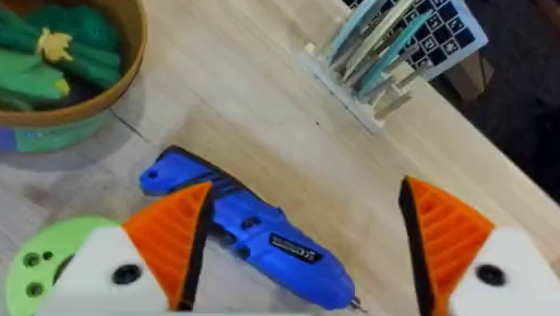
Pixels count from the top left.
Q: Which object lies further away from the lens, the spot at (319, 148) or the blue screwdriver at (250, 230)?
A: spot at (319, 148)
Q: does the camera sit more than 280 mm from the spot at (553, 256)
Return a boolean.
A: True
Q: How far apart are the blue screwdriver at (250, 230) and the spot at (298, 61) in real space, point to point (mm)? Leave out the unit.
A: 218
